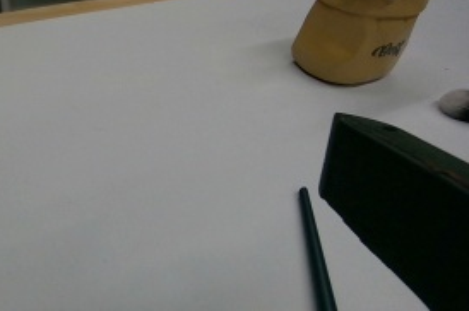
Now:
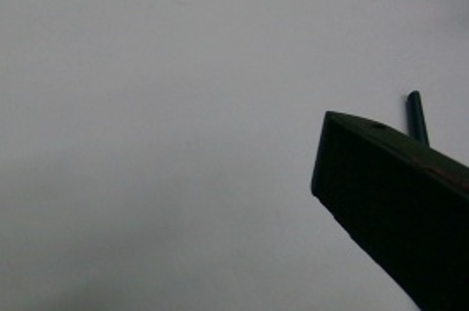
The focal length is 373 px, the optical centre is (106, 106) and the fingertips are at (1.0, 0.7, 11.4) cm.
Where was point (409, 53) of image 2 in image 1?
[297, 153]
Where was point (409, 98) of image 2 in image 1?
[299, 194]
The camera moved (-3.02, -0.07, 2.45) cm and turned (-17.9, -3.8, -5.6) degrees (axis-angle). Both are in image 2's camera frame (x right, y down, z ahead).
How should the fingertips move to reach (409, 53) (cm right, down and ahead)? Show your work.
Same point in image 1: (297, 153)
Lens distortion: small
Without the rotation = (297, 153) rotated by (17.9, 3.8, 5.6) degrees = (330, 56)
Disparity in x = 330 − 409 = -79 px
Pixels from centre = 330 − 106 = 224 px
Depth = (focal length × move right − pixels from centre × move ahead) / disparity = (373 × (-3.02) − 224 × 2.45) / (-79) = (-1126.46 − 548.8) / (-79) = -1675.26 / (-79) = 21.2 cm
Right of the camera ≈ 17.4 cm
Down from the camera ≈ -3.1 cm
Offset = (right, down, depth) − fingertips = (17.4, -3.1, 21.2) − (1.0, 0.7, 11.4) = (16.4, -3.8, 9.8) cm
Between the fingers? no
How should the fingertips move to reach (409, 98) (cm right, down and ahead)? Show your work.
Same point in image 1: (299, 194)
Lens distortion: small
Without the rotation = (299, 194) rotated by (17.9, 3.8, 5.6) degrees = (321, 97)
Disparity in x = 321 − 409 = -88 px
Pixels from centre = 321 − 106 = 215 px
Depth = (focal length × move right − pixels from centre × move ahead) / disparity = (373 × (-3.02) − 215 × 2.45) / (-88) = (-1126.46 − 526.75) / (-88) = -1653.21 / (-88) = 18.8 cm
Right of the camera = (x − centre x) × depth / focal length = (409 − 106) × 18.8 / 373 = 15.3 cm
Down from the camera = (y − centre y) × depth / focal length = (98 − 106) × 18.8 / 373 = -0.4 cm
Offset = (right, down, depth) − fingertips = (15.3, -0.4, 18.8) − (1.0, 0.7, 11.4) = (14.3, -1.1, 7.4) cm
Between the fingers? no
